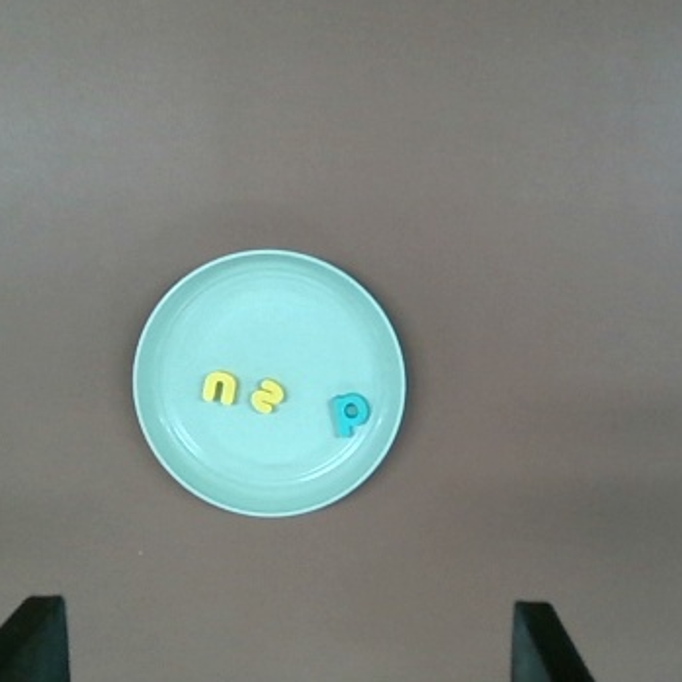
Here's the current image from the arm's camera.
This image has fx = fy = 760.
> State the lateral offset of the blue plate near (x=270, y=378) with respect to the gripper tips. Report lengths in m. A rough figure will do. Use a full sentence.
Compared with the fingertips, the blue plate near (x=270, y=378) sits off to the side by 0.04 m left.
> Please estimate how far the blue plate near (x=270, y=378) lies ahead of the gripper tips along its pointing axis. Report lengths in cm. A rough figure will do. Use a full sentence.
The fingertips would come level with the blue plate near (x=270, y=378) after a forward move of 41 cm.
